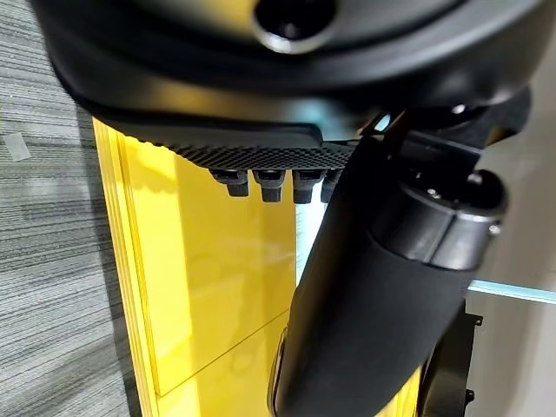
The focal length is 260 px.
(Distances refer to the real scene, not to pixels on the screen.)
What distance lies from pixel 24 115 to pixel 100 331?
1.447 feet

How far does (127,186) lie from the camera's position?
37.7 centimetres

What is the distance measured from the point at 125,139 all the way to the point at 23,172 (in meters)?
0.240

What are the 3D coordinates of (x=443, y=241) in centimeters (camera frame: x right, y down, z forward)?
(2.8, 0.4, 4.9)

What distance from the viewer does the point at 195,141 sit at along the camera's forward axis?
6.7cm

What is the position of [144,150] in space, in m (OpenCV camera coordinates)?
(-0.222, -0.105, 0.397)

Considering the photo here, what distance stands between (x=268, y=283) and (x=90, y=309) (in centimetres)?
39.3

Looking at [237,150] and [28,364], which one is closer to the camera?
[237,150]

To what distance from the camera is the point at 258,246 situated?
65.1 centimetres

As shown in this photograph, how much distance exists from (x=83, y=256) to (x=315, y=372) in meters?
0.633

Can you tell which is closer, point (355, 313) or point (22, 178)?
point (355, 313)

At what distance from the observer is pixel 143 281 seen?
0.412 m

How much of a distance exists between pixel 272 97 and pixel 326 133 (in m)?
0.017

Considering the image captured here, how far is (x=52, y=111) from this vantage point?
0.468m

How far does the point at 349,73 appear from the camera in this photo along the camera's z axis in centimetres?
4.6

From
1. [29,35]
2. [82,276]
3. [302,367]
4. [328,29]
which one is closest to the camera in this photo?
[328,29]

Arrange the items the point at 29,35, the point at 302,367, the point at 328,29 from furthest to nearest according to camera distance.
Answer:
1. the point at 29,35
2. the point at 302,367
3. the point at 328,29

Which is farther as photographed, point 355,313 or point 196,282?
point 196,282

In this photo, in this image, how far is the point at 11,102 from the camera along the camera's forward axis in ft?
1.383

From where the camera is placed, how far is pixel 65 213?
19.75 inches

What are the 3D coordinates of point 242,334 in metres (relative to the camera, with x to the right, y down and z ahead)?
(-0.119, 0.278, 0.638)

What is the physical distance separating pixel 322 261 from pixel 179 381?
0.569 m

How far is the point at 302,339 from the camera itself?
0.227 ft
